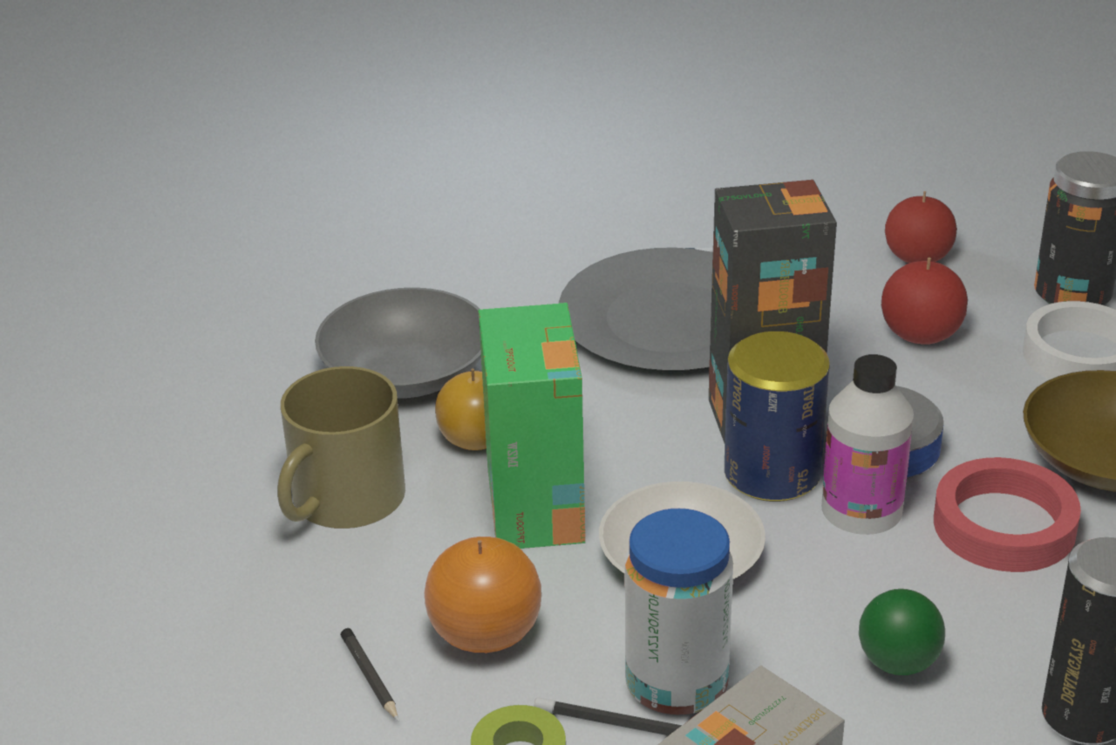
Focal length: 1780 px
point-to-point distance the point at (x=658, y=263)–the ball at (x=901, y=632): 0.5 m
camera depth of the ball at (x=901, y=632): 1.1 m
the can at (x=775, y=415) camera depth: 1.3 m
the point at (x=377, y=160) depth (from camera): 1.8 m
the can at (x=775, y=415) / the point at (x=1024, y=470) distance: 0.2 m
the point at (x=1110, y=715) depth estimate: 1.1 m
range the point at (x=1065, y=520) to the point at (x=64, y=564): 0.7 m
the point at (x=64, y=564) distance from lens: 1.3 m
